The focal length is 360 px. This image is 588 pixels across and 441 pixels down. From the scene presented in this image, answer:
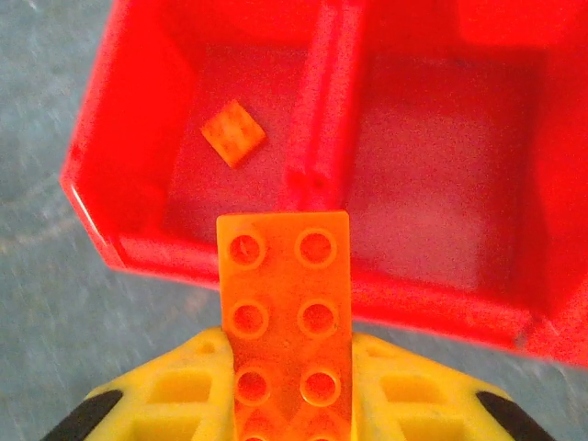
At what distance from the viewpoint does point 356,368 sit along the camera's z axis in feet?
0.24

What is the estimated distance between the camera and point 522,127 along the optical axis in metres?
0.21

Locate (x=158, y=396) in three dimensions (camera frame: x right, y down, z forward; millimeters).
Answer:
(-26, 34, 67)

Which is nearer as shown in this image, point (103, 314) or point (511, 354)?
point (511, 354)

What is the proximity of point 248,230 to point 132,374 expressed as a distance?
3.7 cm

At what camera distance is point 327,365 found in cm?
8.2

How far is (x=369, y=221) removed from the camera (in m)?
0.22

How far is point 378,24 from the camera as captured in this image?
0.668ft

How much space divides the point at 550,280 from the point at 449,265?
0.181 ft

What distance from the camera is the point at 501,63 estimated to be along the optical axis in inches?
8.56

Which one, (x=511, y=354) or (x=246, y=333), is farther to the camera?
(x=511, y=354)

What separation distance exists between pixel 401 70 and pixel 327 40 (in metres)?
0.09

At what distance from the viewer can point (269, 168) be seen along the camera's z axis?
23.7cm

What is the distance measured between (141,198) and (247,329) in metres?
0.17

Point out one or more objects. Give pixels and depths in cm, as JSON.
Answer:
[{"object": "small orange square brick", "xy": [233, 131], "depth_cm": 23.6}, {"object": "flat orange studded plastic plate", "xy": [287, 303], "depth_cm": 8.3}, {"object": "bright red three-bin plastic tray", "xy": [92, 179], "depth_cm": 18.2}]

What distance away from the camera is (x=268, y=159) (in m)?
0.24

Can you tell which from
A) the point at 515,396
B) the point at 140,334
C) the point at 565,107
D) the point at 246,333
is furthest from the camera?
the point at 140,334

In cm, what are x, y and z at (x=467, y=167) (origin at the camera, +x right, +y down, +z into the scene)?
(10.2, -3.0, 21.5)
